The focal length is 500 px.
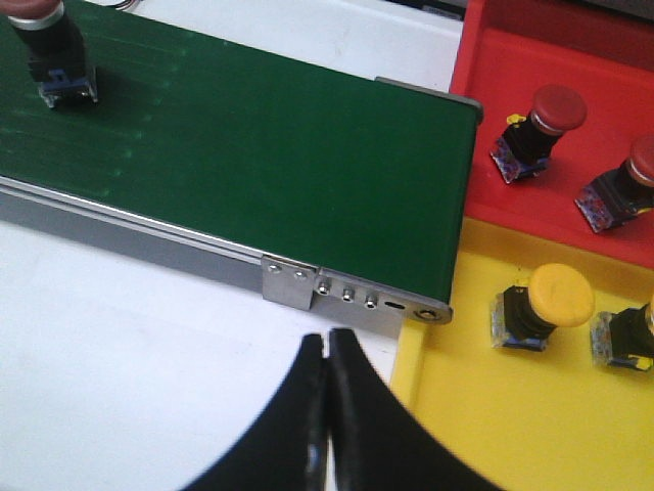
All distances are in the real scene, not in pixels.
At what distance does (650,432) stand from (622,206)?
0.151m

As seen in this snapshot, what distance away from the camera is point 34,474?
28.8 centimetres

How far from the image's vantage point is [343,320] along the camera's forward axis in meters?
0.346

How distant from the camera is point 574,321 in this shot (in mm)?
281

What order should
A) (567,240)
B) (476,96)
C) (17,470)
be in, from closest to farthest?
1. (17,470)
2. (567,240)
3. (476,96)

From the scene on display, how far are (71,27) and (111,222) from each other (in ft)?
0.370

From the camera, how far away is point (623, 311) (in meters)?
0.329

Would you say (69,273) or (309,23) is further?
(309,23)

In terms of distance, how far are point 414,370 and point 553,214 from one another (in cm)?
18.3

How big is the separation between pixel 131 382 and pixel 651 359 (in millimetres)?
321

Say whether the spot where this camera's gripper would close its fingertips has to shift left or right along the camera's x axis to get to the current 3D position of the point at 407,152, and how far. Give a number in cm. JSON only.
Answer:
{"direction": "right", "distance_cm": 5.2}

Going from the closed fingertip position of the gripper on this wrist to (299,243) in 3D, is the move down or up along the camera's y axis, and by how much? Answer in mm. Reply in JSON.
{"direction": "up", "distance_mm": 26}

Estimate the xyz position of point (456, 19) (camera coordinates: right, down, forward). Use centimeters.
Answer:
(12.8, -20.6, 49.0)

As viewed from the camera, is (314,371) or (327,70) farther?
(327,70)

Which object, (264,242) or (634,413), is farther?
(634,413)

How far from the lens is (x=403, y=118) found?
34.1 centimetres

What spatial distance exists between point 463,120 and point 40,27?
0.851 feet

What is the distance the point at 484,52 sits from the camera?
0.472m

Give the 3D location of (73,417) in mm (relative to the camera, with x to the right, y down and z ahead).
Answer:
(-150, 110, 304)

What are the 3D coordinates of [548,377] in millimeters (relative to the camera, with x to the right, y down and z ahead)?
(149, 95, 336)

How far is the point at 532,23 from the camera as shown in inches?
18.49

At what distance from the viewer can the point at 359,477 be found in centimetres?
6.3

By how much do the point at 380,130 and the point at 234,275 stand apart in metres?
0.142

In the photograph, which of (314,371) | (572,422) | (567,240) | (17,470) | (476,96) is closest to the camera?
(314,371)

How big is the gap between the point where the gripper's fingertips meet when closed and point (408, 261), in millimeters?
183

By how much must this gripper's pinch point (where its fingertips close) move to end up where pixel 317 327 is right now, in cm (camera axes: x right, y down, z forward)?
(-0.7, 3.2, 22.6)

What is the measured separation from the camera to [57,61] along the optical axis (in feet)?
0.955
